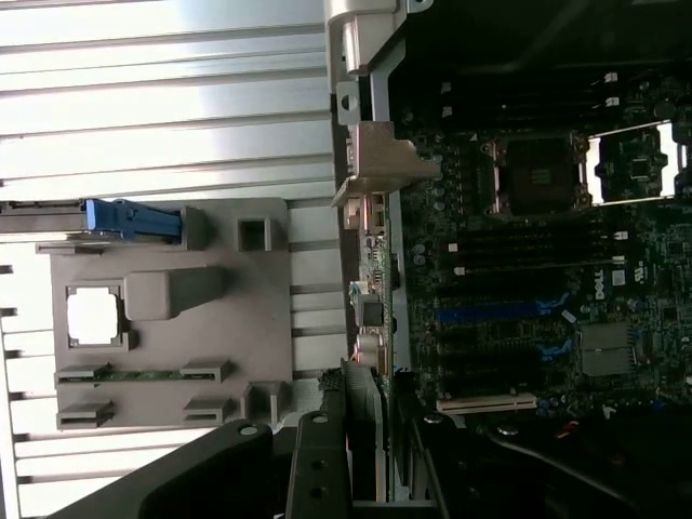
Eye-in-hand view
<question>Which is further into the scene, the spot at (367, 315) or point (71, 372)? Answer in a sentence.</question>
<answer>Measured from the camera, the farther of the spot at (367, 315) and point (71, 372) is point (71, 372).</answer>
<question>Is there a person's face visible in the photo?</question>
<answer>No, there isn't.</answer>
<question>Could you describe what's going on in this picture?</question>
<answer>A black gripper reaches in from the bottom, near a circuit board standing on edge in the middle. To the right is the dark inside of a computer with a motherboard, and to the left a holder with computer parts sits on a ribbed, light metallic surface.</answer>
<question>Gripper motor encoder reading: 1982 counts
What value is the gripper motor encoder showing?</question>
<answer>The gripper motor encoder reads 1982 counts.</answer>
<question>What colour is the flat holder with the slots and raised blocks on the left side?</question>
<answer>Grey</answer>
